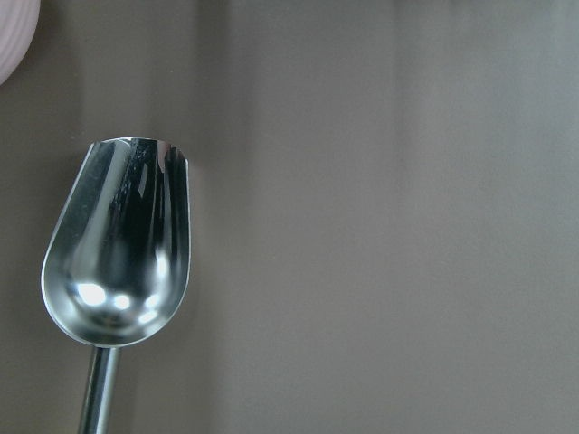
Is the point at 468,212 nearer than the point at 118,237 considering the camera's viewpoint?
No

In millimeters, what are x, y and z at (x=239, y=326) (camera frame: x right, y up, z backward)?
(-40, -88, -330)

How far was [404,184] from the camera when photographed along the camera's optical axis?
0.328 meters

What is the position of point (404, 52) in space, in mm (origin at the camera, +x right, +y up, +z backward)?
(88, 126, -323)

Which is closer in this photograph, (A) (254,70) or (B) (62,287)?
(B) (62,287)

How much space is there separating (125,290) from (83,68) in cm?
17.1

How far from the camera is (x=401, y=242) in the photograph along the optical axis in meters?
0.330

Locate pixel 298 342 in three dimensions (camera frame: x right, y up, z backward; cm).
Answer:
(0.6, -10.0, -33.1)

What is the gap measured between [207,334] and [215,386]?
0.138 feet

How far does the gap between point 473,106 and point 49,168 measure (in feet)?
1.085

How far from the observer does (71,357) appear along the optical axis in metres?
0.327

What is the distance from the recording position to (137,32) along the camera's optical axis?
12.44 inches

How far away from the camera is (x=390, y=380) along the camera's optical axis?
33.5 cm

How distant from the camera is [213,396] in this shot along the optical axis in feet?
1.088

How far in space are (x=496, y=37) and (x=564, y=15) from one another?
0.190ft

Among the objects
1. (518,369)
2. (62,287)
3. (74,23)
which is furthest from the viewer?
(518,369)

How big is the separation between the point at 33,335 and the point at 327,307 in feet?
0.754

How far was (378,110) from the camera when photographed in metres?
0.324

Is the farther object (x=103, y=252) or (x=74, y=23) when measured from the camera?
(x=74, y=23)

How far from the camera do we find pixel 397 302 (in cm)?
33.2

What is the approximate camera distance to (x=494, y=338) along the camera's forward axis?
1.102ft

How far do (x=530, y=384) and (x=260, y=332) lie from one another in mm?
224

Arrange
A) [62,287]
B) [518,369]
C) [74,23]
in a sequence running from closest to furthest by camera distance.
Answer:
[62,287]
[74,23]
[518,369]
